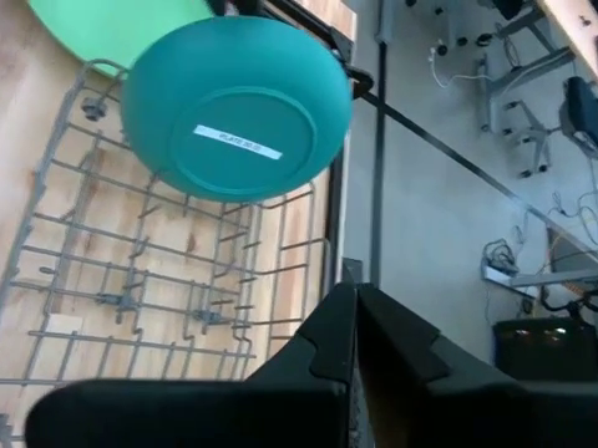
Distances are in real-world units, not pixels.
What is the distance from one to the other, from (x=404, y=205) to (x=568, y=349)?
1186 mm

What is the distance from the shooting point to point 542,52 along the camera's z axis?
11.191 feet

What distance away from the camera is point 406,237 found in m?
2.130

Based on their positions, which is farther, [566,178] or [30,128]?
[566,178]

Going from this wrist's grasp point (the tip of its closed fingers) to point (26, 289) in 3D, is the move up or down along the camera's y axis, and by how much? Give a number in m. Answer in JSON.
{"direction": "down", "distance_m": 0.048}

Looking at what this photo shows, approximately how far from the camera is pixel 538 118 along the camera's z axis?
3331mm

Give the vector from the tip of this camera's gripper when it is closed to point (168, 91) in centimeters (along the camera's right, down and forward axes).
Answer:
(-12.1, -12.7, 22.2)

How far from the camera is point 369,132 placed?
212.5 cm

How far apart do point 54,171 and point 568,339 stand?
250.5 centimetres

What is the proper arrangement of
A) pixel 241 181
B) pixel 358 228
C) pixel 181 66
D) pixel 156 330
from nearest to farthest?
pixel 181 66, pixel 241 181, pixel 156 330, pixel 358 228

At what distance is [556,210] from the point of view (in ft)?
11.350

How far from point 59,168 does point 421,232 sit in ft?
6.567

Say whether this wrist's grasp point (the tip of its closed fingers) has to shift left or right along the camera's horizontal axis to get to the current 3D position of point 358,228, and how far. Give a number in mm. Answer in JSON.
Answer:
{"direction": "right", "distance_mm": 270}

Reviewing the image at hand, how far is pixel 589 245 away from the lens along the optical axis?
3.787 metres

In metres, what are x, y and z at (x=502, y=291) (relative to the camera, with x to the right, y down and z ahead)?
(1.366, 0.455, 2.623)

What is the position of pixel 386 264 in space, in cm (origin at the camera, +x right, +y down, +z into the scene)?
(44.0, 20.2, 198.9)

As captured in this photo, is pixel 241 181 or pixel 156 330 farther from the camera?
pixel 156 330

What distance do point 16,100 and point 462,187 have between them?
8.347ft

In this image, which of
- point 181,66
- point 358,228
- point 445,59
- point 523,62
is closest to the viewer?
point 181,66

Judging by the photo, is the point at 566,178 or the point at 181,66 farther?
the point at 566,178

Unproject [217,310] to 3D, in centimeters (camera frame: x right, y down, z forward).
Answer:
(-10.8, 11.5, 53.9)

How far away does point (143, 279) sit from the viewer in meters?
0.490

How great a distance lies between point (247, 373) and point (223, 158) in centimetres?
31.2

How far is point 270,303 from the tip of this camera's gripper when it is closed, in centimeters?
49.5

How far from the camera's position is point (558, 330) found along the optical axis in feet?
7.110

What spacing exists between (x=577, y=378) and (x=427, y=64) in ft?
6.797

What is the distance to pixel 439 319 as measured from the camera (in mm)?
2157
